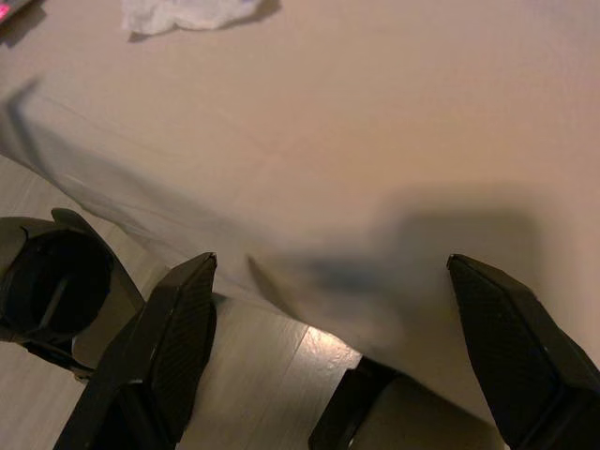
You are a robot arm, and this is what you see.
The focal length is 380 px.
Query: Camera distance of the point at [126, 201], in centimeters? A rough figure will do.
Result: Seen from the camera, the point at [126, 201] lies at a depth of 20cm.
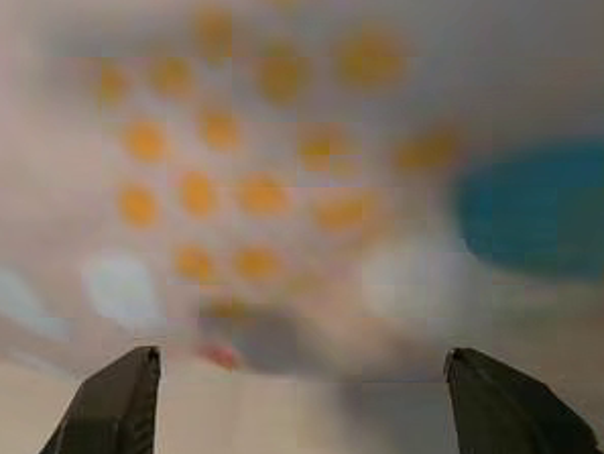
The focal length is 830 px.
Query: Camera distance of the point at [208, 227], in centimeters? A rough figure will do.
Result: Seen from the camera, the point at [208, 227] lies at a depth of 13cm.
